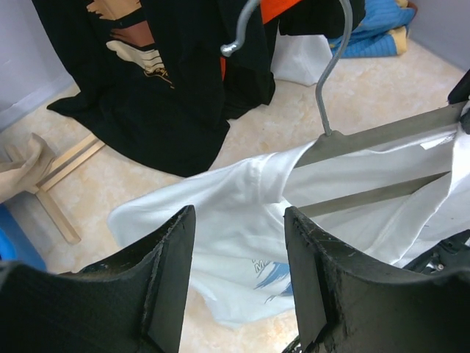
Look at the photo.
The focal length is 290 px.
1. does the gripper's pointing line pass within 0.86 cm of the white fabric @ (240,200)
(yes/no)
no
2. How far ahead of your fingertips is the white fabric @ (240,200), counting only the way the gripper faces (centimeters)? Just the number.
2
